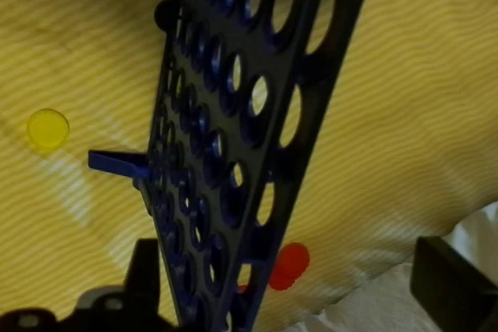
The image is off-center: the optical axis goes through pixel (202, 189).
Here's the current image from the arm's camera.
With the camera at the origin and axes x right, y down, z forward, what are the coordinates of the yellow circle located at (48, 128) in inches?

(-4.9, -2.0, 15.0)

